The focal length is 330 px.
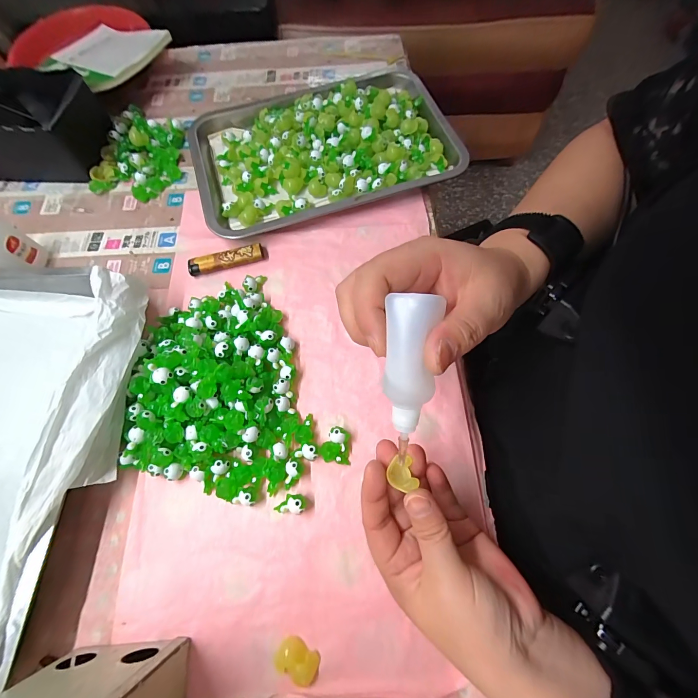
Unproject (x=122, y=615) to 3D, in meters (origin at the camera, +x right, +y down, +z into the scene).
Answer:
(-0.171, 0.202, 0.247)

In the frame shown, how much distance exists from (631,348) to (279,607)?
0.375m

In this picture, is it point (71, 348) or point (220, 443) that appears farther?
point (71, 348)

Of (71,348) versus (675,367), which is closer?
(675,367)

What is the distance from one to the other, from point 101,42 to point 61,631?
2.372ft

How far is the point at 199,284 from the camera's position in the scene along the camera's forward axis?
0.357m

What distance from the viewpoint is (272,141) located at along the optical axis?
0.405 m

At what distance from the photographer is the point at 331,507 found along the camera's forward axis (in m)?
0.270

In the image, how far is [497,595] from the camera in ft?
0.623

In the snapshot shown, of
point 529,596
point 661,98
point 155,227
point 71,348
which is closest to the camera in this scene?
point 529,596

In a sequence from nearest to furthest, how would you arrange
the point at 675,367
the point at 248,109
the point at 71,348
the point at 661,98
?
the point at 661,98 → the point at 675,367 → the point at 71,348 → the point at 248,109

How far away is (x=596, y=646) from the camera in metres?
0.191

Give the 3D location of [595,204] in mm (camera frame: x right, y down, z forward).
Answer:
(201, -118, 267)

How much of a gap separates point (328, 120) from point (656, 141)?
323mm

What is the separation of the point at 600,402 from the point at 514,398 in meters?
0.076

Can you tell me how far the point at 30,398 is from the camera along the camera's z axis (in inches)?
12.60

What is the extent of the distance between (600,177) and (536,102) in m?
1.058

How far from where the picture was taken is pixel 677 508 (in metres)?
0.272

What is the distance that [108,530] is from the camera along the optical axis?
27.1 centimetres

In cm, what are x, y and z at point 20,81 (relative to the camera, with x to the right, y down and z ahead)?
(-39.1, -31.9, 38.9)

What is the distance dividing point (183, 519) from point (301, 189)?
36.3cm

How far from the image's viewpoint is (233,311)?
33.2 cm
